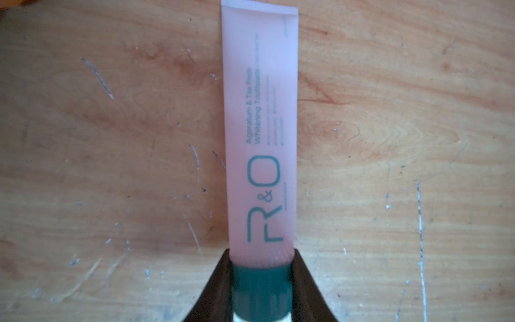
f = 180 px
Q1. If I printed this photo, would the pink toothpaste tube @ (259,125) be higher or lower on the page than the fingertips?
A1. Higher

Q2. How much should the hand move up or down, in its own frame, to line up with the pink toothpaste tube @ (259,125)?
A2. Up: 6.0cm

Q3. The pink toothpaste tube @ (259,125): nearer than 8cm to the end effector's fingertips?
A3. Yep

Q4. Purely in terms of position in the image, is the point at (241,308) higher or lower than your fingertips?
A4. Lower

